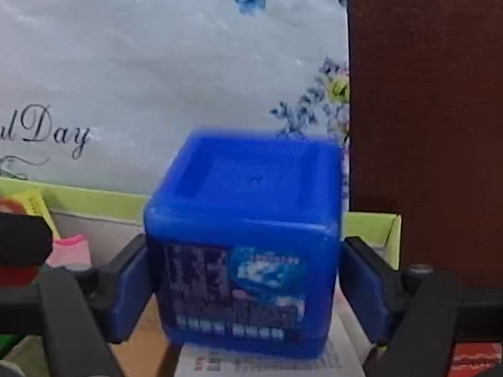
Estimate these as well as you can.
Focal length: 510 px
**The blue cube at (243,216) doesn't move. Which direction in the frame, up or down, does the brown headboard at (496,54) have to travel to reach it?**
Down.

**Based on the image, is the blue cube at (243,216) less than 8.2 cm across?**
Yes.

**Someone wants to drag the brown headboard at (496,54) to the blue cube at (243,216). Do they drag it right or left in the picture?**
Left.

